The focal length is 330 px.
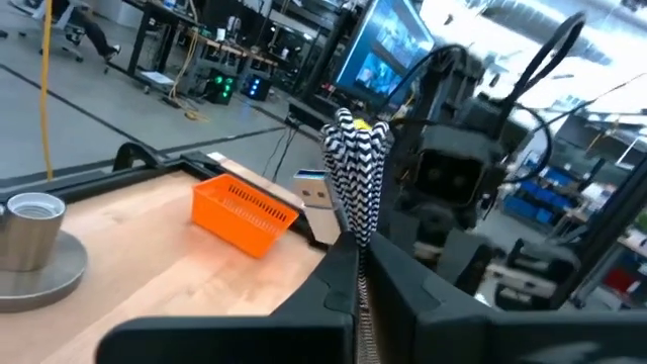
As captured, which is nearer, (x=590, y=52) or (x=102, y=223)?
(x=102, y=223)

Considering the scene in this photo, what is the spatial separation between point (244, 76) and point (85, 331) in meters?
5.236

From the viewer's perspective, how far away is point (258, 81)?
16.932ft

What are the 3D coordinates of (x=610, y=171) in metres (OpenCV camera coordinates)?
(3.678, -0.181, 4.196)

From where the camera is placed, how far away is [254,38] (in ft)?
15.520

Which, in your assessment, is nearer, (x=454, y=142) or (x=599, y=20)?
(x=454, y=142)

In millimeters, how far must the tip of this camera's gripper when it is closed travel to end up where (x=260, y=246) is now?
399

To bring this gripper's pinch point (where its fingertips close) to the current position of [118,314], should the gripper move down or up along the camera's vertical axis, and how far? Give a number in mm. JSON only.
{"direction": "down", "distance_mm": 107}

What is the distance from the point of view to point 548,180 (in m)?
4.502

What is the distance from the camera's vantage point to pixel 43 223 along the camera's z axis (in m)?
0.278

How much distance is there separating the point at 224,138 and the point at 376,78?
273.1 centimetres

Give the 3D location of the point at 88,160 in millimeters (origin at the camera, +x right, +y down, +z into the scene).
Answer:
(-1545, -163, 2106)

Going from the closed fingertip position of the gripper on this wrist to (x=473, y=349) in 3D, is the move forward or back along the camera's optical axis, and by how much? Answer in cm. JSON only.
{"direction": "back", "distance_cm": 7.0}

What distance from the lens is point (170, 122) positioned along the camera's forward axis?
11.036 feet

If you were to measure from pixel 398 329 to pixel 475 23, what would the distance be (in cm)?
506.3

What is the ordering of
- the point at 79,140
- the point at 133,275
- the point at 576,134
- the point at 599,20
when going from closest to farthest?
the point at 133,275, the point at 79,140, the point at 599,20, the point at 576,134

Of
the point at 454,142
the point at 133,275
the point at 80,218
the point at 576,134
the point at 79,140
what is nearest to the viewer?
the point at 454,142

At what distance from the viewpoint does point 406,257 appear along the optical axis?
84mm

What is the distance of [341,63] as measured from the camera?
116.2 cm

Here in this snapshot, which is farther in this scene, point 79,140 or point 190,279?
point 79,140

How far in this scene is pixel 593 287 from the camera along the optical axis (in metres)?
3.653

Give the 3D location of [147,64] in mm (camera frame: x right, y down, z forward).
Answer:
(-2241, -1515, 4060)

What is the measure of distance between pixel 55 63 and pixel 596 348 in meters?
4.584

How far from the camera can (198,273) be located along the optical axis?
0.413 m

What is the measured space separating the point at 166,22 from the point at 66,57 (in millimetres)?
1172

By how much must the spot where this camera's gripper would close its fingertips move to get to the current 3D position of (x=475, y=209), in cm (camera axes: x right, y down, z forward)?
(10.1, -0.1, 13.2)

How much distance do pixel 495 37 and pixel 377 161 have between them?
498.7cm
